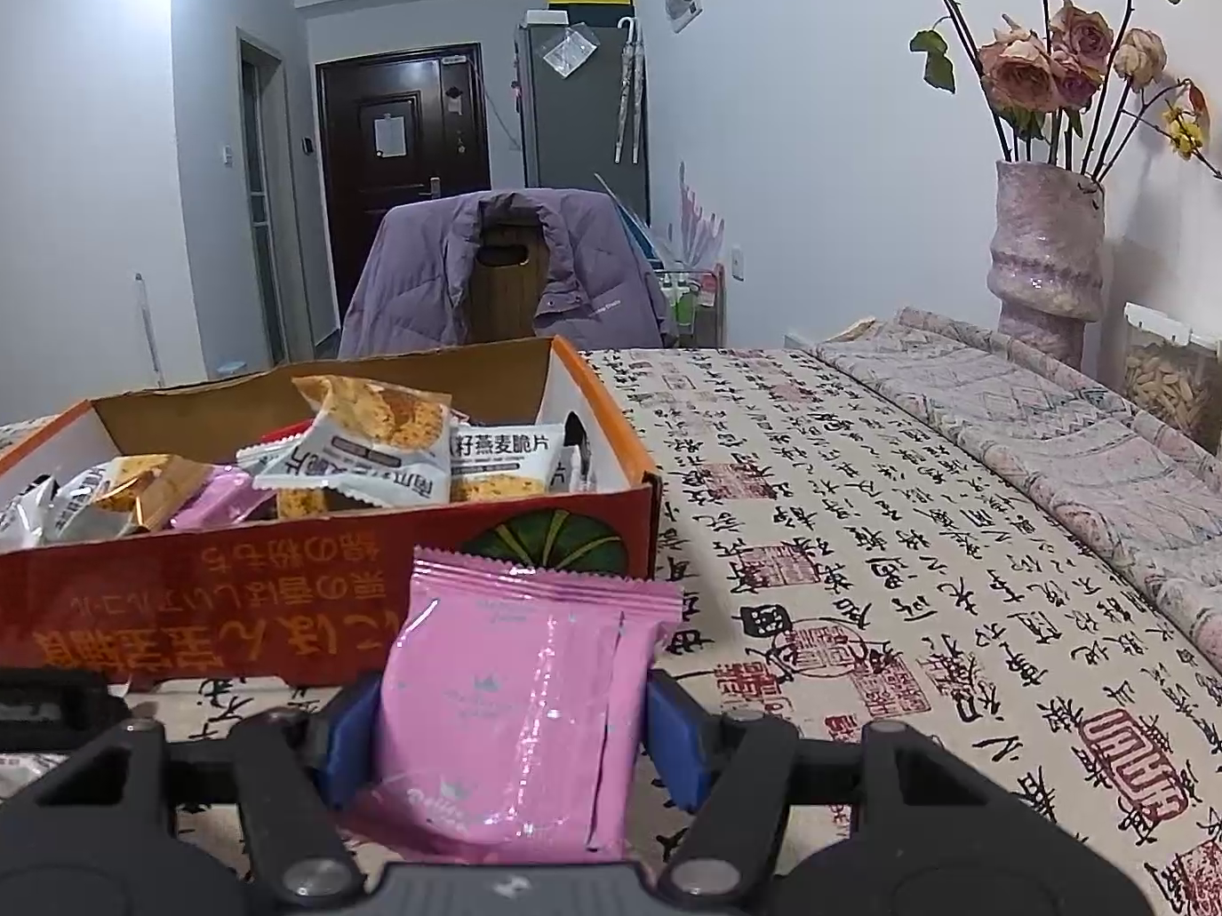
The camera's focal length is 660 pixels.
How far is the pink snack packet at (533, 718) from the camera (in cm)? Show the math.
Physical size ≈ 5.4 cm
Edge pixels: (381, 682), (640, 744)
Size in the image = sqrt((640 - 381)^2 + (744 - 682)^2) = 266 px
Depth = focal length * physical size / size in the image = 660 * 5.4 / 266 = 13.4 cm
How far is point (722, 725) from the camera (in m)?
0.096
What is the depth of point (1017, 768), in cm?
16.0
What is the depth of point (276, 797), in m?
0.071
